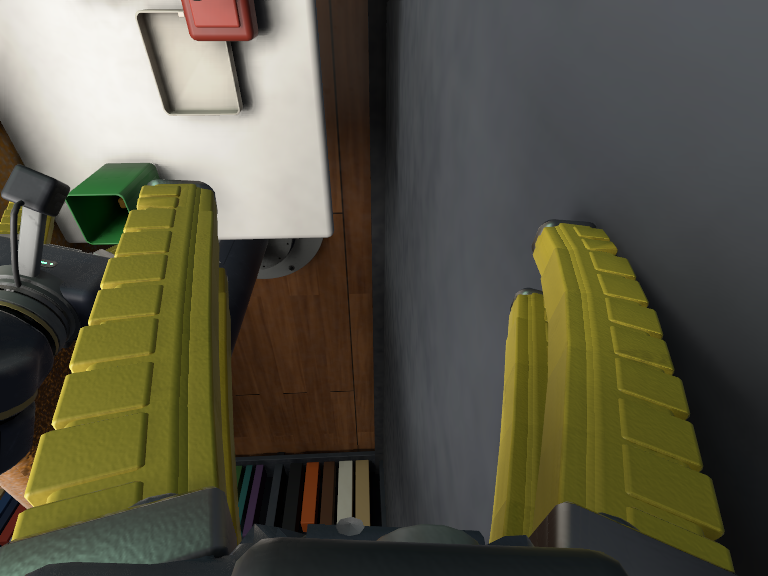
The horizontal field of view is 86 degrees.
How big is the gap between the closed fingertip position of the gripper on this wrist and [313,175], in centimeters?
65.7

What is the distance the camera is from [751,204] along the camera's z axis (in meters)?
0.08

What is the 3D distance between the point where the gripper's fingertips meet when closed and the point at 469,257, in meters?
0.17

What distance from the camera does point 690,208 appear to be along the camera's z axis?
0.319 feet

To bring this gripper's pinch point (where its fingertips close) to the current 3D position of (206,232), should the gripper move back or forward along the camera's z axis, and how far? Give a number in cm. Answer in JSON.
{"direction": "back", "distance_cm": 3.8}

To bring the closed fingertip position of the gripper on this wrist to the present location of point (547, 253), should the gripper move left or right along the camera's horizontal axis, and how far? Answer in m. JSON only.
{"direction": "right", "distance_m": 0.053}

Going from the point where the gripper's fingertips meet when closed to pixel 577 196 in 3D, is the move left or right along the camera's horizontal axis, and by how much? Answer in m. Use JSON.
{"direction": "right", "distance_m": 0.072}

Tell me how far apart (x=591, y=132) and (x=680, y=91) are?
39 mm

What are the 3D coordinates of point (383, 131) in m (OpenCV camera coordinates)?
(-0.002, -0.508, 1.334)

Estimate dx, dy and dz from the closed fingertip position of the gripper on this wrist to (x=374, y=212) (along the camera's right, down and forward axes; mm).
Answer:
(-33, -267, 1367)

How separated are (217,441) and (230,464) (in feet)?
0.10

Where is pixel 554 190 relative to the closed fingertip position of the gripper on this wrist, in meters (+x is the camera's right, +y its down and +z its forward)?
(0.071, -0.029, 0.020)

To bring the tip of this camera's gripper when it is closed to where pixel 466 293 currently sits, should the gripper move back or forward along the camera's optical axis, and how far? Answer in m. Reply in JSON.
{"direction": "forward", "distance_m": 0.170}

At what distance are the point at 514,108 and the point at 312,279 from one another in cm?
163.7

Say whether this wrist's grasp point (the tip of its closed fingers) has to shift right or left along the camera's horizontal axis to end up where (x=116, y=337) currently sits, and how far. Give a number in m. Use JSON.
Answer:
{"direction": "left", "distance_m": 0.047}

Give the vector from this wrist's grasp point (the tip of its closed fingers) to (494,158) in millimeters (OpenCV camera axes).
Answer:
(67, -65, 94)

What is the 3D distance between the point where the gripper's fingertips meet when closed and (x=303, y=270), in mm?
1658

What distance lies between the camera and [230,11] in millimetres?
550

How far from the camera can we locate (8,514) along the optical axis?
2.30 m

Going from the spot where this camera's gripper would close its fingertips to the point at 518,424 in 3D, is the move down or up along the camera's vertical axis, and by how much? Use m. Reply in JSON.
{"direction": "down", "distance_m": 0.047}
